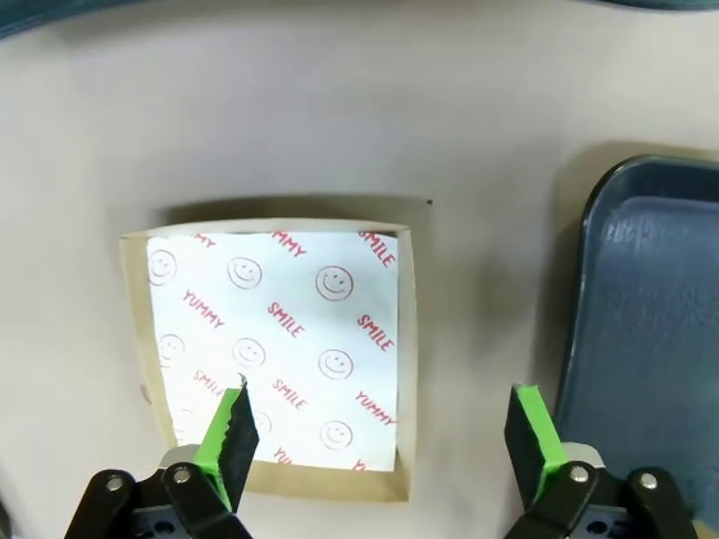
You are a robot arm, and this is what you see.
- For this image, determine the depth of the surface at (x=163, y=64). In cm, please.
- 19.9 cm
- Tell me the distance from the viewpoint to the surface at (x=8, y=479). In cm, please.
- 32.7 cm
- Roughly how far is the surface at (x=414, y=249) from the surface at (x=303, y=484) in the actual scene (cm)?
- 14.6 cm
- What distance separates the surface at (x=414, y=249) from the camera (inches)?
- 8.2 in
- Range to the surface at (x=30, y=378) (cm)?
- 27.3 cm
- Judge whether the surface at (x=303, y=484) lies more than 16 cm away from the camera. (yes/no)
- Yes
